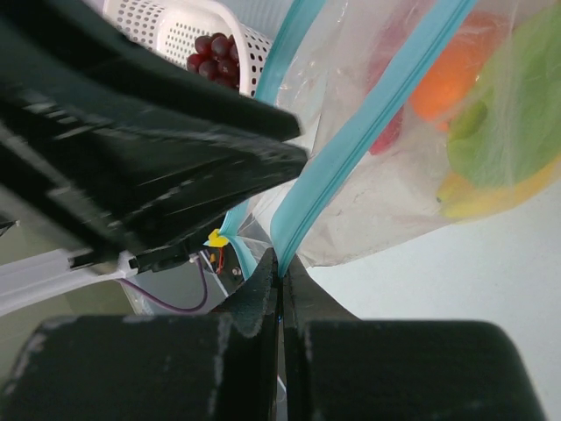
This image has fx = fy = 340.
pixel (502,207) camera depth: 272mm.
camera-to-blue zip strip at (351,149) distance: 106mm.
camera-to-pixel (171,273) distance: 718mm.
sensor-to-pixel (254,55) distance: 340mm.
